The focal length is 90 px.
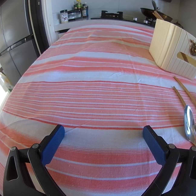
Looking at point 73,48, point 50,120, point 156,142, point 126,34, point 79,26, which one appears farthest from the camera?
point 79,26

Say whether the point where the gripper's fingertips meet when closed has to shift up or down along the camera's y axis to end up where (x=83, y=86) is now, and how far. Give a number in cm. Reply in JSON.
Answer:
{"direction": "up", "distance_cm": 5.6}

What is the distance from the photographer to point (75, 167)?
0.266 feet

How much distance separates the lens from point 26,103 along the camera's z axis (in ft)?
0.442

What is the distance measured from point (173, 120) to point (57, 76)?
0.222 m

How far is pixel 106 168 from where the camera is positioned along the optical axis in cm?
8.0

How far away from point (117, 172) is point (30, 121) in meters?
0.140

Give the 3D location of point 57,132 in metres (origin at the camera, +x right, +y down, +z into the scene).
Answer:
(-0.045, 0.038, 0.091)

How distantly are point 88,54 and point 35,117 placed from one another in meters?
0.186

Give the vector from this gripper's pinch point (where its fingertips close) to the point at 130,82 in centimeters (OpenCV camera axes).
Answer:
(5.0, -6.5, 2.6)

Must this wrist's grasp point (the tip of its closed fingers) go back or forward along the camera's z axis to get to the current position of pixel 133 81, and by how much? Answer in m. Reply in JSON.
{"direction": "forward", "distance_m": 0.027}

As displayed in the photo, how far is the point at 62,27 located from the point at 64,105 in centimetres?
63.8

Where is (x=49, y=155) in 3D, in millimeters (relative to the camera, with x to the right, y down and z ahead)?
(-47, 53, 67)

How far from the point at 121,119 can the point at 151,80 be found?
0.106 metres

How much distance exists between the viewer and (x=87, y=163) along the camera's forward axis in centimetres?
8.5

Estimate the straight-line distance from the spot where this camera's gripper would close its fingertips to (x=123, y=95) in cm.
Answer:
5.3

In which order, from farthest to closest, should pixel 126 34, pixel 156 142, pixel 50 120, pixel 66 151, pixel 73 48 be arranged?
pixel 126 34 → pixel 73 48 → pixel 50 120 → pixel 66 151 → pixel 156 142

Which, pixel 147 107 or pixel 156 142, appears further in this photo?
pixel 147 107

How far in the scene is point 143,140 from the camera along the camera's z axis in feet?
0.318

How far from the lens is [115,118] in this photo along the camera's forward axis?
11.8 cm

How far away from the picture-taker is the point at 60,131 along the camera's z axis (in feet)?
0.321

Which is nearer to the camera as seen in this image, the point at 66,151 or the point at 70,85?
the point at 66,151

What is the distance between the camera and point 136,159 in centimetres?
8.4

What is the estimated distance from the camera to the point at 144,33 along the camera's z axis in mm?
395

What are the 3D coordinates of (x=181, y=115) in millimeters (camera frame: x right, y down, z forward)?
(142, 30, 111)

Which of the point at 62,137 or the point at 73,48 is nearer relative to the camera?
the point at 62,137

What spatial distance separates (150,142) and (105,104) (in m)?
0.077
